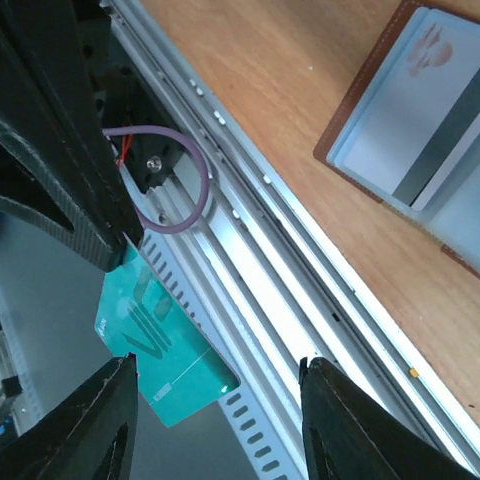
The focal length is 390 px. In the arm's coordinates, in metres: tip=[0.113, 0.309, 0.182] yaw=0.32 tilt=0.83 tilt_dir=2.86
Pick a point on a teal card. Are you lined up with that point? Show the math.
Teal card: at (184, 375)
Going straight down, the gripper lands at: (422, 291)
Error right in the image ~ -0.026 m
Error up in the image ~ -0.010 m
Image right, in the arm's axes = (cos(yaw), sin(yaw)) = (cos(0.32), sin(0.32)) = (0.949, 0.315)
Image up, in the arm's axes = (-sin(yaw), cos(yaw)) = (-0.315, 0.949)
Move = error right * image right + error up * image up = -0.026 * (0.949, 0.315) + (-0.010) * (-0.315, 0.949) = (-0.022, -0.018) m
Goal = tip + move = (0.113, 0.309) + (-0.022, -0.018) = (0.091, 0.291) m
Length of the move = sqrt((-0.022)**2 + (-0.018)**2) = 0.028 m
Lined up (within 0.02 m)? 0.028 >= 0.02, so no
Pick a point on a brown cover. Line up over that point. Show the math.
Brown cover: at (400, 20)
Going straight down, the gripper lands at: (422, 291)
Error right in the image ~ -0.012 m
Error up in the image ~ 0.155 m
Image right, in the arm's axes = (cos(yaw), sin(yaw)) = (cos(0.32), sin(0.32)) = (0.949, 0.315)
Image up, in the arm's axes = (-sin(yaw), cos(yaw)) = (-0.315, 0.949)
Move = error right * image right + error up * image up = -0.012 * (0.949, 0.315) + 0.155 * (-0.315, 0.949) = (-0.060, 0.143) m
Goal = tip + move = (0.113, 0.309) + (-0.060, 0.143) = (0.053, 0.452) m
Length of the move = sqrt((-0.060)**2 + 0.143**2) = 0.155 m
Already lined up (within 0.02 m)? 0.155 >= 0.02, so no
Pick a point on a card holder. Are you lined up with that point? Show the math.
Card holder: at (469, 192)
Going straight down, the gripper lands at: (422, 291)
Error right in the image ~ 0.024 m
Error up in the image ~ 0.054 m
Image right, in the arm's axes = (cos(yaw), sin(yaw)) = (cos(0.32), sin(0.32)) = (0.949, 0.315)
Image up, in the arm's axes = (-sin(yaw), cos(yaw)) = (-0.315, 0.949)
Move = error right * image right + error up * image up = 0.024 * (0.949, 0.315) + 0.054 * (-0.315, 0.949) = (0.006, 0.059) m
Goal = tip + move = (0.113, 0.309) + (0.006, 0.059) = (0.119, 0.368) m
Length of the move = sqrt(0.006**2 + 0.059**2) = 0.059 m
Lined up (within 0.02 m)? 0.059 >= 0.02, so no
